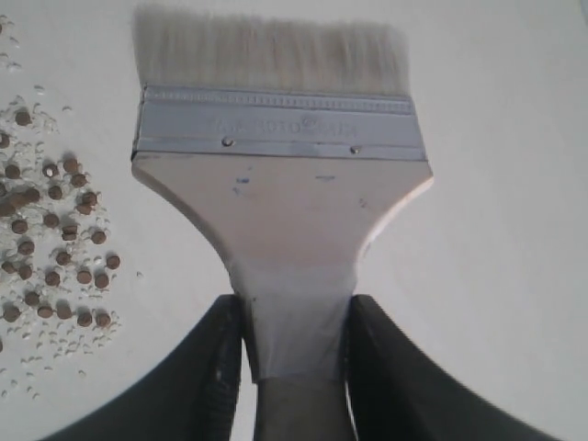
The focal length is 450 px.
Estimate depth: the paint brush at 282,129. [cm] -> 13 cm.
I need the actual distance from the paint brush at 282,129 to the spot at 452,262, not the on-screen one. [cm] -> 23 cm.
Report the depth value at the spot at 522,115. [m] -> 0.32 m.
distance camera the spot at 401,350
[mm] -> 80 mm.
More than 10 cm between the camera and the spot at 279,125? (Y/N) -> Y.
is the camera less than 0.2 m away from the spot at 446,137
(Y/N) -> N.
